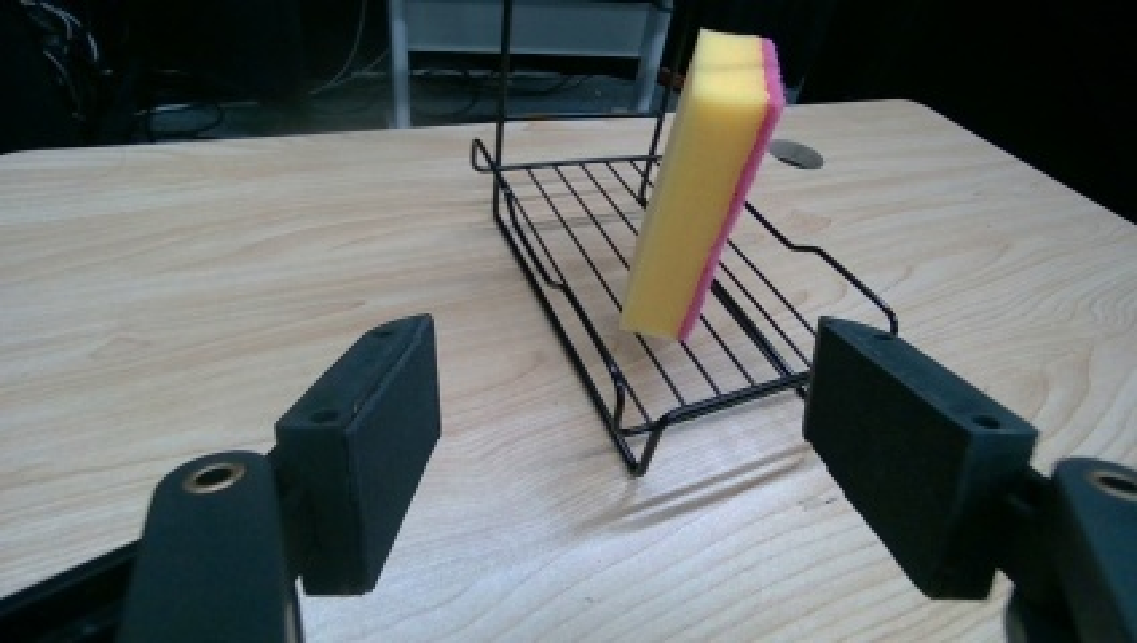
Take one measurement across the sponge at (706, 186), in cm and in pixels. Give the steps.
Actual size ≈ 3.1 cm
Opposite edges: (660, 173), (745, 198)
Apparent size = √((745 − 660)² + (198 − 173)²) = 89 px
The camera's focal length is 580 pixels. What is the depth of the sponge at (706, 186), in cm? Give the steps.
Distance = focal length × actual size ÷ apparent size = 580 × 3.1 ÷ 89 = 20.2 cm
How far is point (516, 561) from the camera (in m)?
0.212
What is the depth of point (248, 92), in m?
1.472
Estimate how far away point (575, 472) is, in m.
0.242
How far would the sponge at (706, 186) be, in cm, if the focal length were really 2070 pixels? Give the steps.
Distance = focal length × actual size ÷ apparent size = 2070 × 3.1 ÷ 89 = 72.1 cm
